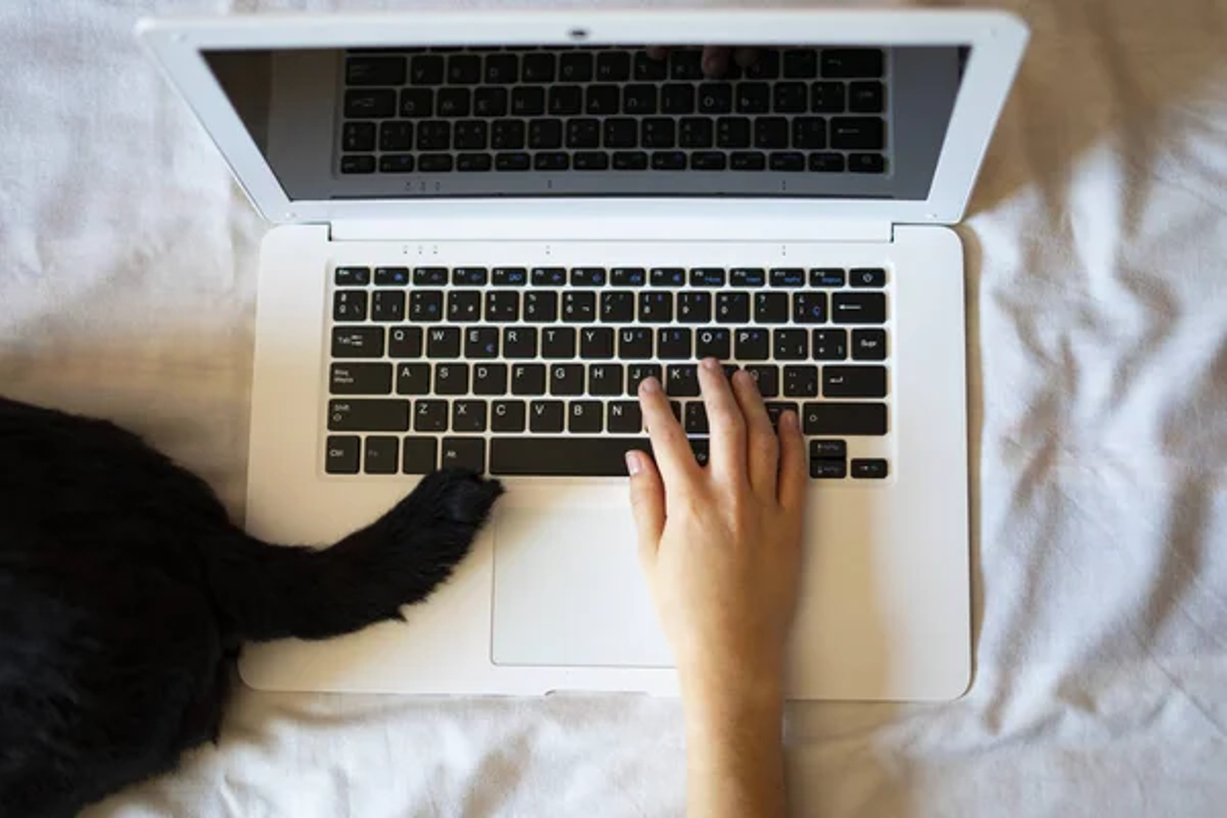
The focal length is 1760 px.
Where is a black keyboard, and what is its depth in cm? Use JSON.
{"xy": [594, 365], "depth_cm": 85.1}
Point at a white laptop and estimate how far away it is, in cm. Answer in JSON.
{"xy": [600, 287], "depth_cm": 85.7}
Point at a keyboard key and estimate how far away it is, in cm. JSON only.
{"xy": [843, 418], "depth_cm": 84.5}
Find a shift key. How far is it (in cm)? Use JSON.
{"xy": [369, 416], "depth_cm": 85.8}
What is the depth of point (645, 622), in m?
0.844
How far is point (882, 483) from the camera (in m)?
0.842
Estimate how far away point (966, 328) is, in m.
0.867
